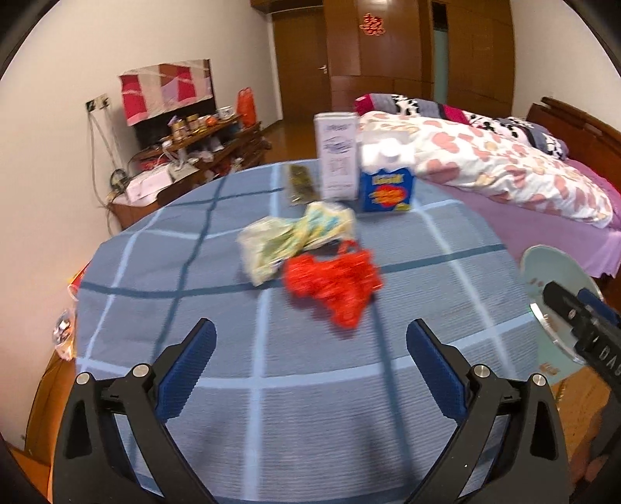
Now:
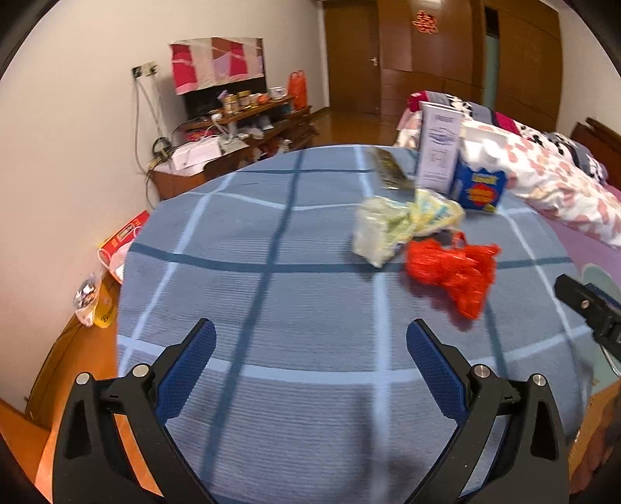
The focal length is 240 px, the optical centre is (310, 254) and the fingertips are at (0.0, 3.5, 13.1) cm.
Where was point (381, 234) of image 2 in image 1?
[257, 255]
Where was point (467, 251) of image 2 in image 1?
[339, 261]
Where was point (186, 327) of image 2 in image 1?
[120, 346]
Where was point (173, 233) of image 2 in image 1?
[110, 270]
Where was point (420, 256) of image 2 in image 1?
[294, 271]
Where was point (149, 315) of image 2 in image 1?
[95, 339]
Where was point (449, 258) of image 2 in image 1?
[318, 270]
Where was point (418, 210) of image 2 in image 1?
[305, 225]
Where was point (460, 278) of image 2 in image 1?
[334, 288]
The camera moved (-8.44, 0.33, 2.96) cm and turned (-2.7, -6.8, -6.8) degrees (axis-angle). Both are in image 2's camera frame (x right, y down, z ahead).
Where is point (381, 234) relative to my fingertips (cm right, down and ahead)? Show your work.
Same point in image 1: (257, 255)
Lens distortion: small
Without the rotation = (257, 255) rotated by (2.7, 6.8, 6.8) degrees = (287, 239)
Shift in x = 287 - 381 = -94 px
Pixels from centre = 287 - 310 = -23 px
Depth = (focal length * move right - pixels from centre * move ahead) / shift = (240 * (-8.44) - (-23) * 2.96) / (-94) = (-2025.6 - (-68.08)) / (-94) = -1957.52 / (-94) = 20.8 cm
Right of the camera = (x - centre x) * depth / focal length = (381 - 310) * 20.8 / 240 = 6.2 cm
Down from the camera = (y - centre y) * depth / focal length = (234 - 254) * 20.8 / 240 = -1.7 cm
From the fingertips = (right, down, depth) - fingertips = (6.2, -1.7, 20.8) - (0.0, 3.5, 13.1) = (6.2, -5.2, 7.7) cm
If I closed now, would that point be between the fingertips? no
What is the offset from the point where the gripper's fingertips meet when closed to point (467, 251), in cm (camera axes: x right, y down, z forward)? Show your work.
Same point in image 1: (339, 261)
Lens distortion: too large to triangulate
Depth by eye: about 17.3 cm
Right of the camera: about 13.3 cm
Down from the camera: about -0.3 cm
From the fingertips = (right, down, depth) - fingertips = (13.3, -0.3, 17.3) - (0.0, 3.5, 13.1) = (13.3, -3.8, 4.2) cm
If I closed now, would that point be between the fingertips? no
